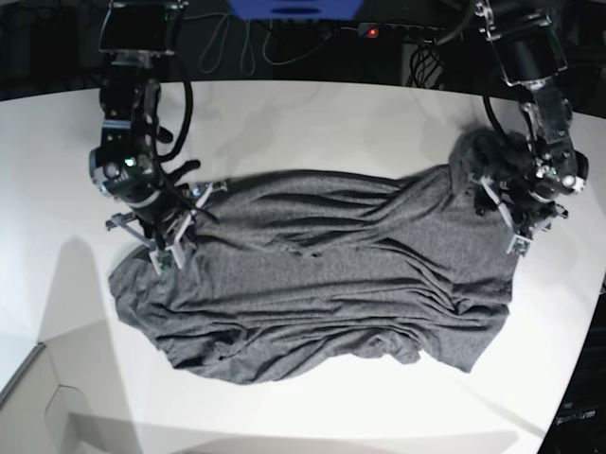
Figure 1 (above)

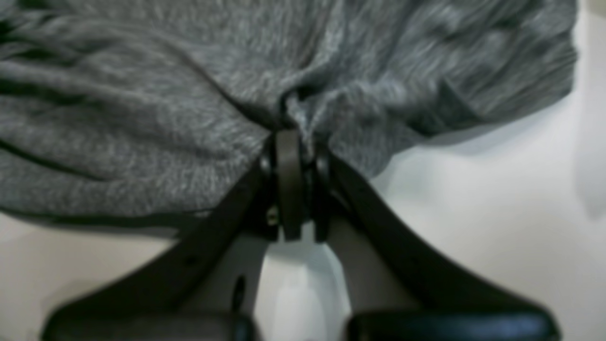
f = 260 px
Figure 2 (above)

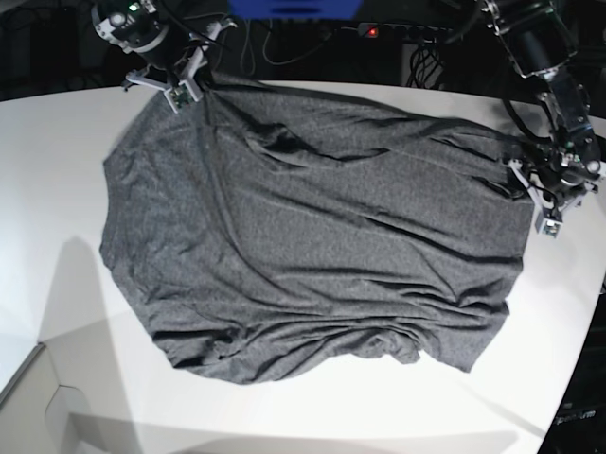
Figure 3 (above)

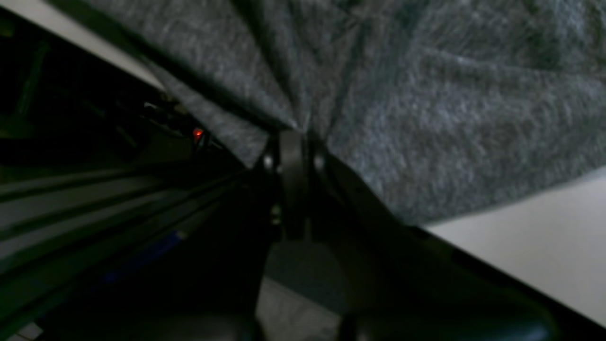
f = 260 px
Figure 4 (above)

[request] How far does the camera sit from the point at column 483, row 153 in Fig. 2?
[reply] Its depth is about 0.174 meters.
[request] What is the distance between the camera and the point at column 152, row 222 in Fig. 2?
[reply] I'd estimate 0.147 meters.
